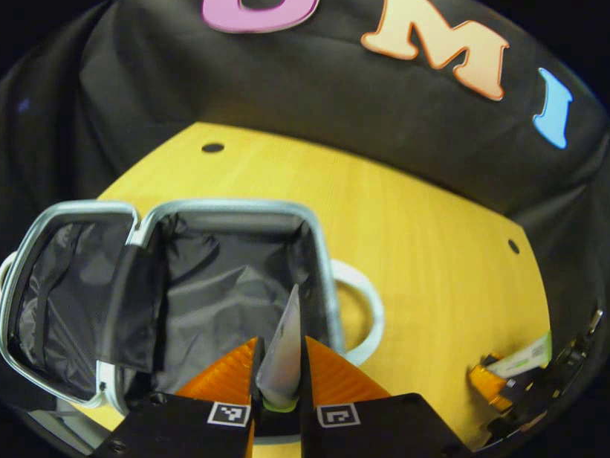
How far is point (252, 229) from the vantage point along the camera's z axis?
0.32m

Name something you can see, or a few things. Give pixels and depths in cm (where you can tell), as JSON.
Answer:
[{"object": "open suitcase", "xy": [168, 300], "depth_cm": 25.0}, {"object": "thin tube", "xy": [283, 349]}]

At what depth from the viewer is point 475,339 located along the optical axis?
0.986ft

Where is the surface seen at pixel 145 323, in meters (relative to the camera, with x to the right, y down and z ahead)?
(-0.174, 0.115, 0.199)

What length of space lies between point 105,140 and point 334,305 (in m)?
0.94

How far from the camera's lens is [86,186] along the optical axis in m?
0.57

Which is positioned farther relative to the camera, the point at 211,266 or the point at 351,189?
the point at 351,189

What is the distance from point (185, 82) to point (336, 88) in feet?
1.31

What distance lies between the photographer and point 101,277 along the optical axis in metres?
0.21

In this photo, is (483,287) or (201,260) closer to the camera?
(201,260)

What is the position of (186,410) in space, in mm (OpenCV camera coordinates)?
(-39, 70, 51)

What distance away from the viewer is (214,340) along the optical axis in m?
0.23

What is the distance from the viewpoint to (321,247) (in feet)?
0.89

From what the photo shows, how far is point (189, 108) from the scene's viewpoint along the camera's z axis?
55.3 centimetres

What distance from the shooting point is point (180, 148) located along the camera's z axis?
51.1 cm

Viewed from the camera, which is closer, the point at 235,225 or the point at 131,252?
the point at 131,252

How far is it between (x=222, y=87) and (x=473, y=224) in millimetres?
756

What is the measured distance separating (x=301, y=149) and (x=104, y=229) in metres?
0.48
